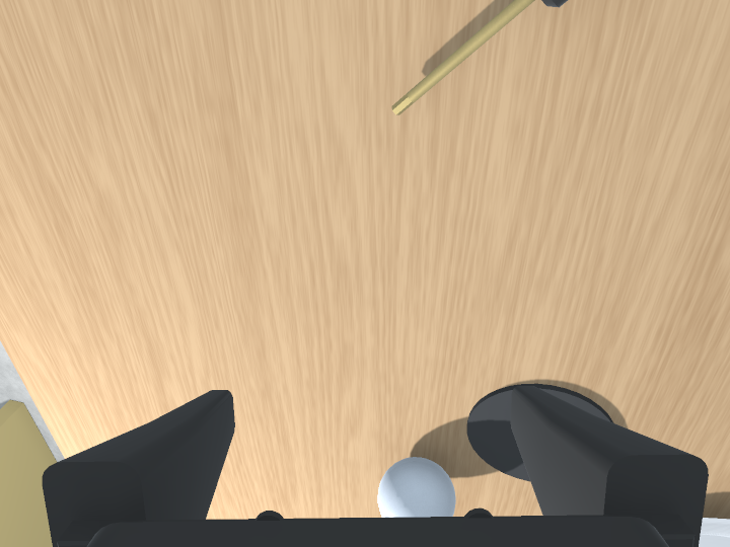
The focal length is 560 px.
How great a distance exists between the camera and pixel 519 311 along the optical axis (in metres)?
0.32

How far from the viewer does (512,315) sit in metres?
0.32

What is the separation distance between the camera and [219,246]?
13.83 inches

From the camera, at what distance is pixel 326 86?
0.27 m

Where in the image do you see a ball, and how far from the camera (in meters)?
(416, 490), 0.382 meters

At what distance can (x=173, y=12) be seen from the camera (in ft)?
0.89

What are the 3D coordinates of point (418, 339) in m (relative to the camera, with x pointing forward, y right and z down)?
(0.354, 0.034, 0.042)

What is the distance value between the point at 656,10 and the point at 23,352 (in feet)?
1.69

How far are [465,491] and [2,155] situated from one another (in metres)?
0.40

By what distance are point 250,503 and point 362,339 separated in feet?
0.87

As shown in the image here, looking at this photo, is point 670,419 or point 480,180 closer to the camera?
point 480,180

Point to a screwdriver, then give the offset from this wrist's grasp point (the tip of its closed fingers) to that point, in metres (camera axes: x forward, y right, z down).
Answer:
(466,51), offset (0.074, 0.041, -0.132)

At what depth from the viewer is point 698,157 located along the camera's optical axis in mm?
247

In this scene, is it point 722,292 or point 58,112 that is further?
point 58,112

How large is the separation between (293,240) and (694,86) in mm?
215

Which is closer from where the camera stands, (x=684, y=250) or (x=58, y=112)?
(x=684, y=250)

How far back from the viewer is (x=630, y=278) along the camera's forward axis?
0.952ft

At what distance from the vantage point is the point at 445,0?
0.24 meters

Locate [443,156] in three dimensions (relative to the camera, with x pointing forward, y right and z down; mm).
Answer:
(278, 39, -58)
